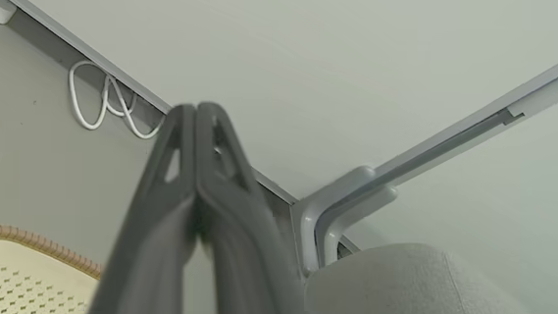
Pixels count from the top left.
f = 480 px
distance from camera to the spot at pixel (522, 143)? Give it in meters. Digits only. 0.936
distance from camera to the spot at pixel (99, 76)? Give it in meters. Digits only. 0.850
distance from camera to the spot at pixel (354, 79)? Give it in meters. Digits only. 0.825
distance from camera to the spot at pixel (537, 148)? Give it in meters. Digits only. 0.945
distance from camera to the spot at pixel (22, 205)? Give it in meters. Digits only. 0.605
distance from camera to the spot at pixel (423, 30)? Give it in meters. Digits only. 0.765
